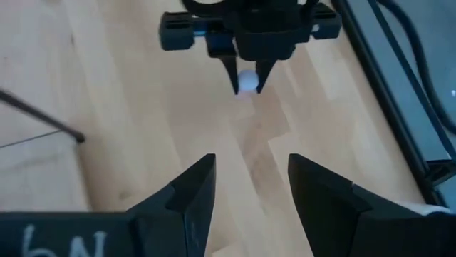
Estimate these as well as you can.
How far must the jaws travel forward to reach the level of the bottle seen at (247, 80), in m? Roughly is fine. I'd say 0.19 m.
